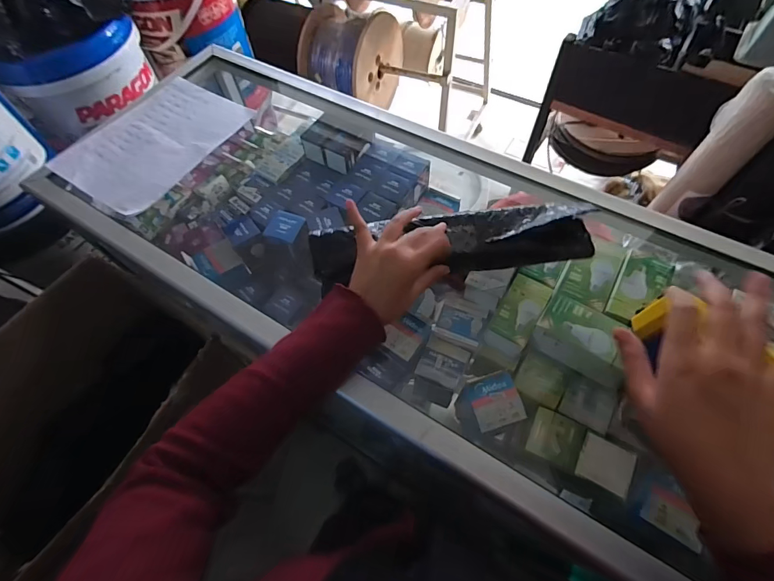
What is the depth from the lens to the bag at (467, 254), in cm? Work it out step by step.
Edge pixels: (312, 263), (585, 227)
Real span across the view: about 31.0 cm
Span in pixels = sqrt((585 - 312)^2 + (263 - 227)^2) = 275 px
Focal length: about 380 px
Depth = focal length * real span / span in pixels = 380 * 31.0 / 275 = 42.8 cm
